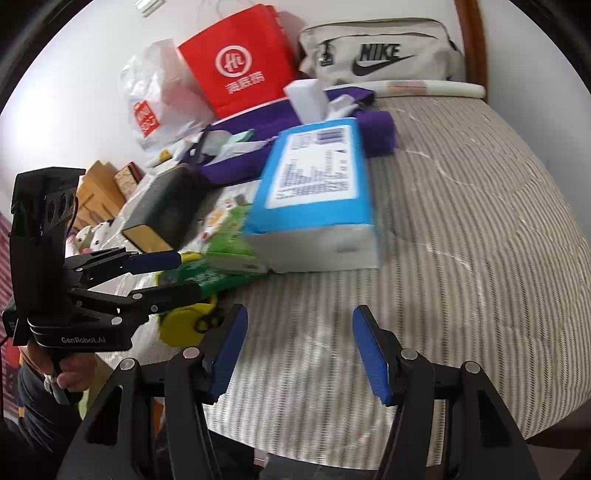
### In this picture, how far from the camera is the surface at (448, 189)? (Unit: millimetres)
The depth is 191 millimetres.

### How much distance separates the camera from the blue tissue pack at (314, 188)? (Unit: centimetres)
15.5 centimetres from the camera.

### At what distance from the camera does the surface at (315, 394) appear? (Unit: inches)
About 5.3 inches.

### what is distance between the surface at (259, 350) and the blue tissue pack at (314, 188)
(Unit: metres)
Estimated: 0.129 metres.

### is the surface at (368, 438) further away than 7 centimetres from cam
yes

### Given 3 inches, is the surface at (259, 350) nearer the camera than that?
no

